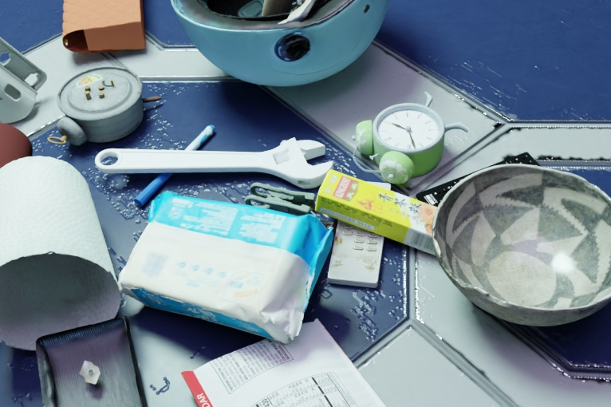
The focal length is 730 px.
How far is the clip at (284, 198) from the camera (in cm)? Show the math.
Opposite edges: (246, 195), (313, 209)
Real size across the line of sight ≈ 7.5 cm
Size in the image = √((313 - 246)² + (209 - 195)²) = 68 px
Distance from the camera = focal length × real size / size in the image = 730 × 7.5 / 68 = 80.5 cm
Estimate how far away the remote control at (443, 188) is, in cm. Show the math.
Opposite edges: (420, 200), (532, 156)
Real size across the line of sight ≈ 13.1 cm
Size in the image = √((532 - 420)² + (200 - 156)²) = 120 px
Distance from the camera = focal length × real size / size in the image = 730 × 13.1 / 120 = 79.7 cm
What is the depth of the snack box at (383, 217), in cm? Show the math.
Opposite edges: (318, 188), (433, 229)
Real size across the line of sight ≈ 12.6 cm
Size in the image = √((433 - 318)² + (229 - 188)²) = 122 px
Distance from the camera = focal length × real size / size in the image = 730 × 12.6 / 122 = 75.4 cm
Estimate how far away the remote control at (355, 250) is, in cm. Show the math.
Opposite edges: (359, 228), (349, 285)
Real size across the line of sight ≈ 6.1 cm
Size in the image = √((359 - 349)² + (285 - 228)²) = 58 px
Distance from the camera = focal length × real size / size in the image = 730 × 6.1 / 58 = 76.8 cm
